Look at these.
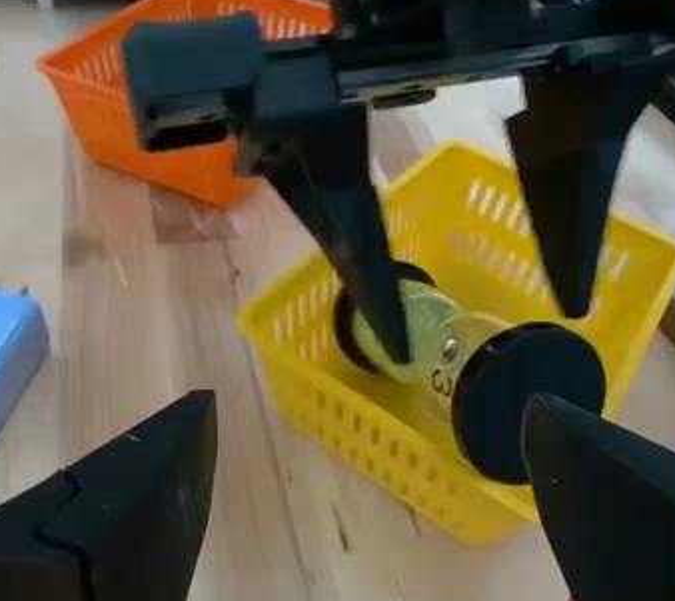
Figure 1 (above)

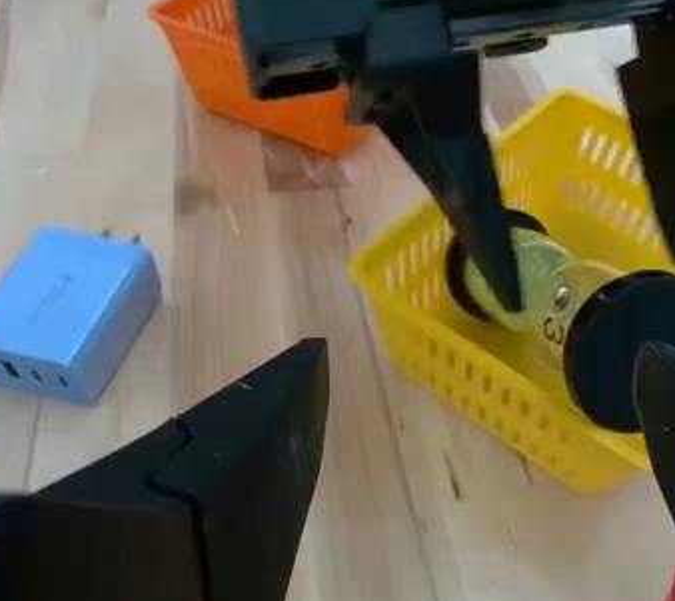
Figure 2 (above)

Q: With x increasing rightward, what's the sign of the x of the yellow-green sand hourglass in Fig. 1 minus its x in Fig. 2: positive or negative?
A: negative
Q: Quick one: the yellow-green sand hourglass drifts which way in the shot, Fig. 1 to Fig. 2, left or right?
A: right
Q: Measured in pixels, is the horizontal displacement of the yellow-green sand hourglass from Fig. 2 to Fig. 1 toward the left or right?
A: left
